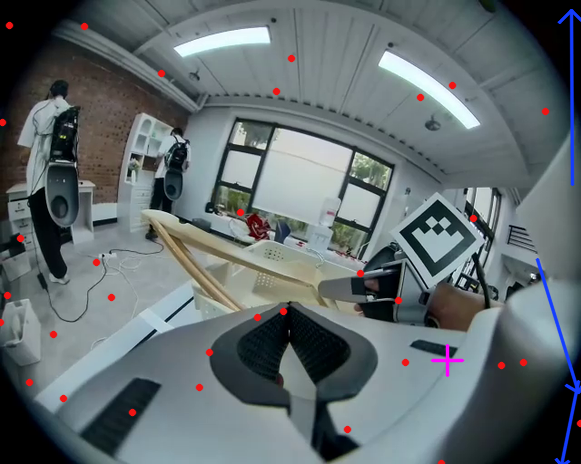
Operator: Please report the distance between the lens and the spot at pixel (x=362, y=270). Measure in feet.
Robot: 7.8
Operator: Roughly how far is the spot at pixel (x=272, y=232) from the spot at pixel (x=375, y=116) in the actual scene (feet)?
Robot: 8.4
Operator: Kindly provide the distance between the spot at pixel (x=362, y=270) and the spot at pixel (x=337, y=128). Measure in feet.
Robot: 8.9
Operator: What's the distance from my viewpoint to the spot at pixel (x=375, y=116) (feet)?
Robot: 5.4
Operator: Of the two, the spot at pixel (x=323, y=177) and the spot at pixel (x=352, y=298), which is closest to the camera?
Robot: spot at pixel (x=352, y=298)
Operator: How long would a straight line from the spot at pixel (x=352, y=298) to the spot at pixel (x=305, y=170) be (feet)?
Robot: 9.3
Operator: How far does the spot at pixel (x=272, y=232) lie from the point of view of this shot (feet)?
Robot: 6.5
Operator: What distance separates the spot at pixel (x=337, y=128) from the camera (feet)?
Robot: 7.0
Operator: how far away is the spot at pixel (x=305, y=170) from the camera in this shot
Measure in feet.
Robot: 8.6
